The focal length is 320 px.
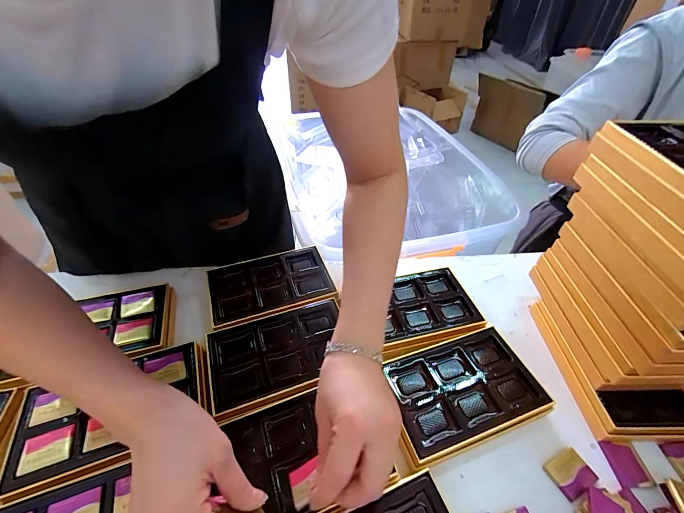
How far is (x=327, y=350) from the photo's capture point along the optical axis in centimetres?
29.7

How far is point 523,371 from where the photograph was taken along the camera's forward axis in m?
0.36

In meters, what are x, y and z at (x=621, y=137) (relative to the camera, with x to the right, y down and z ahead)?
(0.264, -0.113, 0.304)

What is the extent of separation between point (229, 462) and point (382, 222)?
0.828ft

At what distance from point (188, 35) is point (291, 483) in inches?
13.26

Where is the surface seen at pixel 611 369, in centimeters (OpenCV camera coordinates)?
(26.9, 11.3, 32.1)

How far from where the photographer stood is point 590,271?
347 millimetres

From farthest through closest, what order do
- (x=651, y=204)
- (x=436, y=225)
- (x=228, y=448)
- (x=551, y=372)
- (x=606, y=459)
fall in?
(x=436, y=225), (x=551, y=372), (x=606, y=459), (x=651, y=204), (x=228, y=448)

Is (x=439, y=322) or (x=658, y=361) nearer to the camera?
(x=658, y=361)

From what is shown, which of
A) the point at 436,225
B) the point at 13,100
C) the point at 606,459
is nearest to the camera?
the point at 13,100

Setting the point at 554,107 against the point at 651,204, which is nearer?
the point at 651,204

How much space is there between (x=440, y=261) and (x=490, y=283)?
8.5 centimetres

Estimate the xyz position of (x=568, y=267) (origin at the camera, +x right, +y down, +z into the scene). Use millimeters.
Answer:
(267, 13, 379)

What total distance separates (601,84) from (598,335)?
1.778 ft

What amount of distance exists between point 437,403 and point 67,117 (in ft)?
1.28

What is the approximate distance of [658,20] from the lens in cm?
57.4

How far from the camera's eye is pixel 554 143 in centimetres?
61.6

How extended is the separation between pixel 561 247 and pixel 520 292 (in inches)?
4.38

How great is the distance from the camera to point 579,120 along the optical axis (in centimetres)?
60.1

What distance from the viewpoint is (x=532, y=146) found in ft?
2.10

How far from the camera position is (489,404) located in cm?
33.5

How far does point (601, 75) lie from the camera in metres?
0.61
